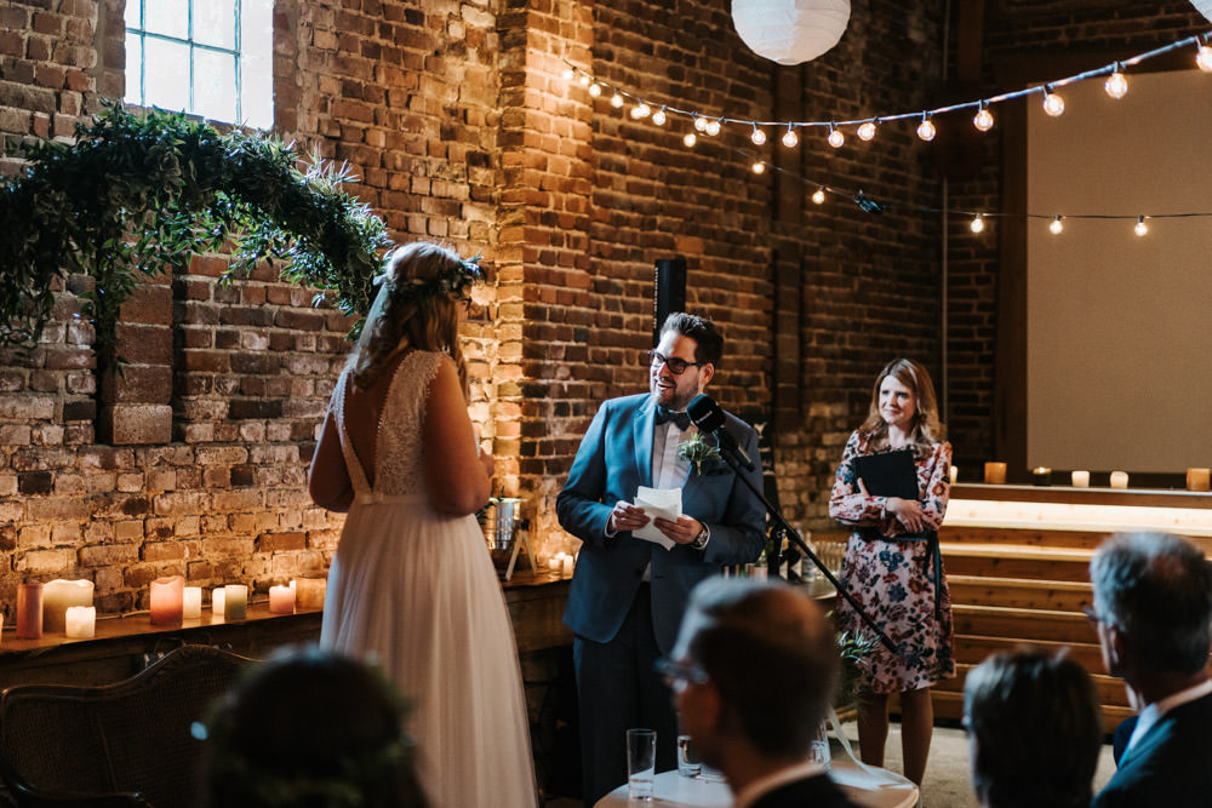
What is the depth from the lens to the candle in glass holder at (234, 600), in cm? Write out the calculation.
Opposite edges: (236, 584), (235, 620)
True size across the line of sight ~ 11.3 cm
Size in pixels = sqrt((236 - 235)**2 + (620 - 584)**2) = 36 px
Focal length ~ 1250 px
Distance = focal length * true size / size in pixels = 1250 * 11.3 / 36 = 392.4 cm
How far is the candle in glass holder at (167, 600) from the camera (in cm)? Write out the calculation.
Opposite edges: (167, 576), (167, 626)
True size across the line of sight ~ 14.9 cm
Size in pixels = 626 - 576 = 50 px
Distance = focal length * true size / size in pixels = 1250 * 14.9 / 50 = 372.5 cm
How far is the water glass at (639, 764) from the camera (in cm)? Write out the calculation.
Opposite edges: (641, 728), (641, 799)
True size across the line of sight ~ 15.9 cm
Size in pixels = 799 - 728 = 71 px
Distance = focal length * true size / size in pixels = 1250 * 15.9 / 71 = 279.9 cm
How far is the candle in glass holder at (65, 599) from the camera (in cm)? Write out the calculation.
Opposite edges: (62, 579), (62, 632)
True size across the line of sight ~ 15.5 cm
Size in pixels = 632 - 579 = 53 px
Distance = focal length * true size / size in pixels = 1250 * 15.5 / 53 = 365.6 cm
